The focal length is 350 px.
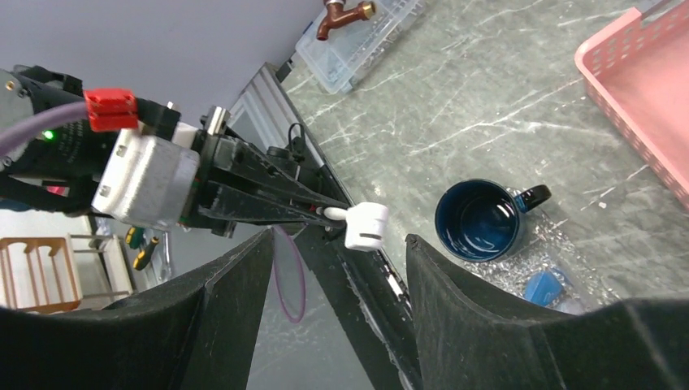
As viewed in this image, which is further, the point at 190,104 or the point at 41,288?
the point at 41,288

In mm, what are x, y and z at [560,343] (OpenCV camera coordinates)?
(25, 18, 42)

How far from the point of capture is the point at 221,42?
64.7cm

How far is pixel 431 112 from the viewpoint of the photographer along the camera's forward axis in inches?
20.35

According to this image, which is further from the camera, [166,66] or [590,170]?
[166,66]

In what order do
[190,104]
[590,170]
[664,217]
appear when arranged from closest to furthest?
1. [664,217]
2. [590,170]
3. [190,104]

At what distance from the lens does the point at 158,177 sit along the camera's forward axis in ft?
0.528

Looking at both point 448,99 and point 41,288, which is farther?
point 41,288

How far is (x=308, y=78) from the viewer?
661 mm

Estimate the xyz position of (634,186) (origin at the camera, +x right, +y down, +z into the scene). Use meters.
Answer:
(0.306, -0.007, 0.376)

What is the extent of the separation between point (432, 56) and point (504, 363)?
1.759 ft

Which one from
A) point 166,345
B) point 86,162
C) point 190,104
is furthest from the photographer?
point 190,104

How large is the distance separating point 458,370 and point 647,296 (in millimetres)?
409

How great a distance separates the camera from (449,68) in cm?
51.0

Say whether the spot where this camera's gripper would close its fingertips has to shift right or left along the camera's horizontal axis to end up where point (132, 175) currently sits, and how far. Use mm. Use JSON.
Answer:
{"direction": "left", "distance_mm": 93}

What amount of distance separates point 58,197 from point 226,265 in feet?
0.631

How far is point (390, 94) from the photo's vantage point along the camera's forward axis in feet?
1.834

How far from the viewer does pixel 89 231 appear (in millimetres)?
2668

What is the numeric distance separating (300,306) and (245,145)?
0.434 m

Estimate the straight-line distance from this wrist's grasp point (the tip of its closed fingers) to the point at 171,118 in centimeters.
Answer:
9.9

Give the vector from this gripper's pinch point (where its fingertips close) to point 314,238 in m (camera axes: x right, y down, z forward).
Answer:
(-0.055, 0.058, 0.449)

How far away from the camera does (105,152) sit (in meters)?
0.221

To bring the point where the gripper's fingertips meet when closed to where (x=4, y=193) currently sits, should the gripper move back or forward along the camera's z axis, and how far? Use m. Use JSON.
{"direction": "forward", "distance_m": 0.054}

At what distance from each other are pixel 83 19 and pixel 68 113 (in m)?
0.490

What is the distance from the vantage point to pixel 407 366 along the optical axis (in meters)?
0.484

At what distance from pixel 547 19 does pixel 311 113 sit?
1.272ft

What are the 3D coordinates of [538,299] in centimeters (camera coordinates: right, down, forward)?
(15.5, 8.8, 29.0)
